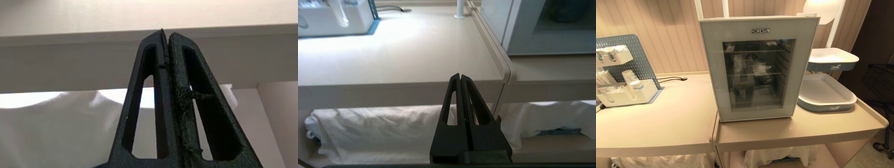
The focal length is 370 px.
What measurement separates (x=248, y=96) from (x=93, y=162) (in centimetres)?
45.9

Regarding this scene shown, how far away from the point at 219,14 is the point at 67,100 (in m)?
0.353

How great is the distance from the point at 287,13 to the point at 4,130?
52.3cm

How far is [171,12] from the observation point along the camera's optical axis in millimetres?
433

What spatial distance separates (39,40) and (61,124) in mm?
313

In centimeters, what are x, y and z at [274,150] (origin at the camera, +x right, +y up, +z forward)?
(28.8, -15.3, 88.7)

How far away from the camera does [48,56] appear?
0.427 metres

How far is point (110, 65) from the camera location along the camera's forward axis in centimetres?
44.4

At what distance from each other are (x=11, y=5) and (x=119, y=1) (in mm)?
129

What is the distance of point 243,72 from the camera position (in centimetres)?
47.1

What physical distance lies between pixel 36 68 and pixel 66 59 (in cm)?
3.8

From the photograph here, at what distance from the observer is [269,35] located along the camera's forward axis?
432 millimetres

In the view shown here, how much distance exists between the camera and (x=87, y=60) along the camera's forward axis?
0.436 m

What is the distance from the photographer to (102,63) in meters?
0.441

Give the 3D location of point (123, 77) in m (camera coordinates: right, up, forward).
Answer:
(-0.032, 0.008, 0.462)

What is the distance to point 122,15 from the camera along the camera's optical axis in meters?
0.429

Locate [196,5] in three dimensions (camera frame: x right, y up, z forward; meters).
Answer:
(0.056, 0.092, 0.443)

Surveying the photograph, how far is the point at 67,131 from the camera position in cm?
70.4
